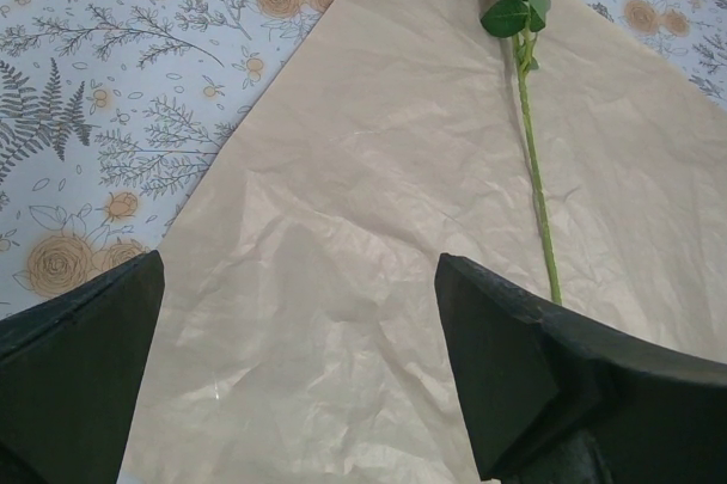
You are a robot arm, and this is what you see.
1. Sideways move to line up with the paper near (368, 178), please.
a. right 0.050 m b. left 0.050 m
a
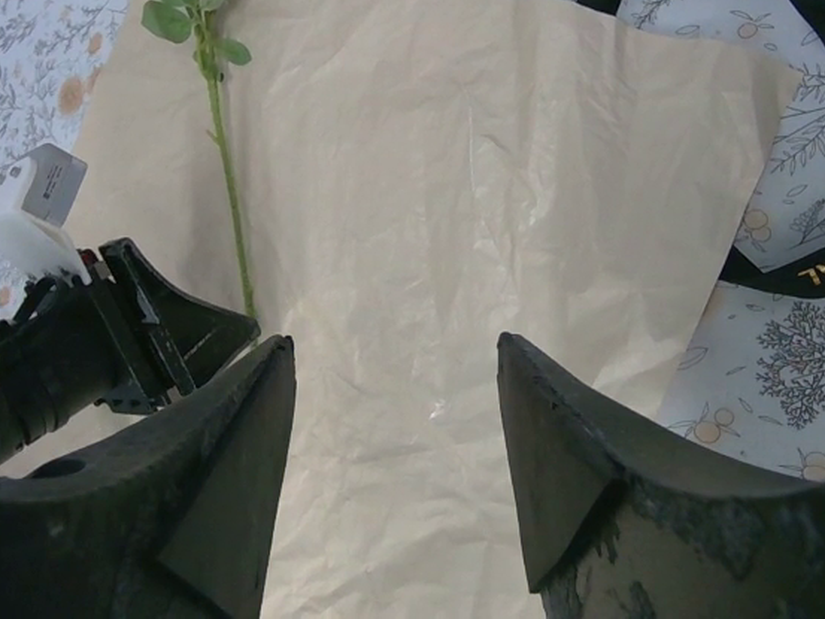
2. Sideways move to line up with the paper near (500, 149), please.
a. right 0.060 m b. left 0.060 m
a
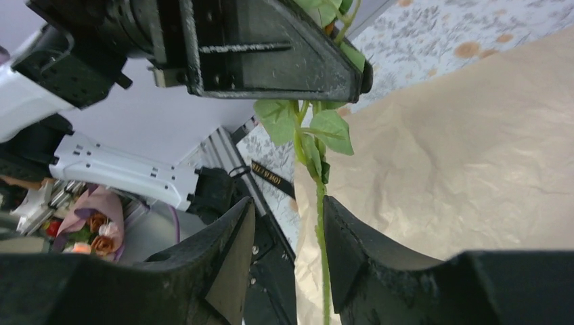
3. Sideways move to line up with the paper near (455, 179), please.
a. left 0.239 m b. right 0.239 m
b
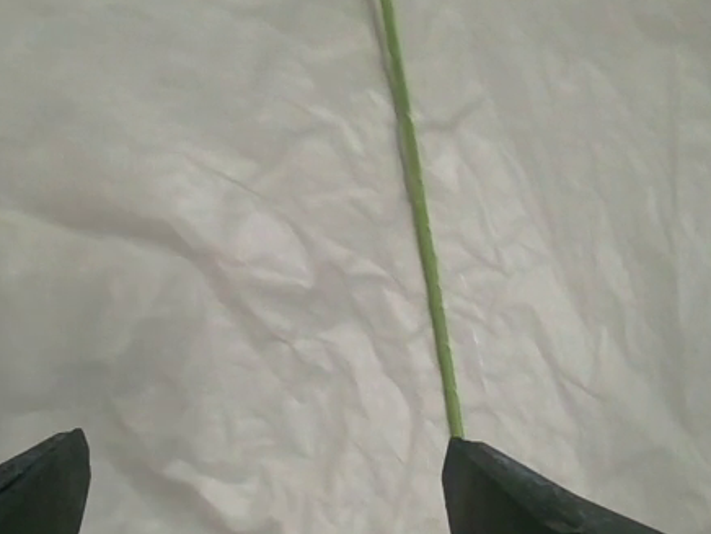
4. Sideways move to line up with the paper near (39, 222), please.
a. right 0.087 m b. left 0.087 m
b
